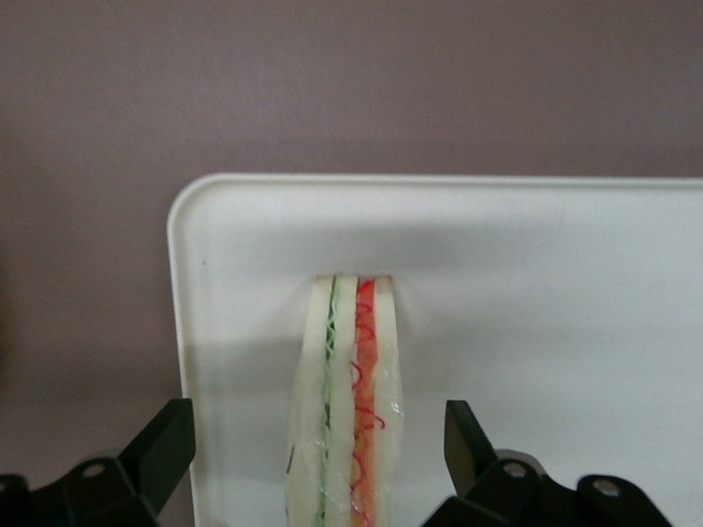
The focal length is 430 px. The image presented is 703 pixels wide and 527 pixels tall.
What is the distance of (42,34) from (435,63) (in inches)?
8.30

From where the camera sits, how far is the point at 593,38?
0.237 m

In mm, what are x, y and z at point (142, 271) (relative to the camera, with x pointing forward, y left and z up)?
(256, 128, -1)

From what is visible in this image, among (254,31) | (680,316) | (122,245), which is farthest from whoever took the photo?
(680,316)

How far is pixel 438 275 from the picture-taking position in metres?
0.262

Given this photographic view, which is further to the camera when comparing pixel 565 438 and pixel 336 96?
pixel 565 438

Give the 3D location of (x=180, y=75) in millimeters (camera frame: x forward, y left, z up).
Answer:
(232, 95, 106)

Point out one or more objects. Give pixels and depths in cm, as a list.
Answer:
- sandwich (346, 384): 21.0 cm

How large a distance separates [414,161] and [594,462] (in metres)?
0.245

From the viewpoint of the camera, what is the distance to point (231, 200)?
24.6cm

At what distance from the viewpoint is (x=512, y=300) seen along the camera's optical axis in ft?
0.880

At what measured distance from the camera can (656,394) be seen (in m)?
0.289

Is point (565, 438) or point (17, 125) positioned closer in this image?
point (17, 125)

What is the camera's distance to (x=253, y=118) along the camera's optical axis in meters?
0.239

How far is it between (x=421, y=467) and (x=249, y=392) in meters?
0.128

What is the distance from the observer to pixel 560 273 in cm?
26.6

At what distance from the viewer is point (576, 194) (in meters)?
0.255

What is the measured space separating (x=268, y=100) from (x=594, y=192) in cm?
20.0
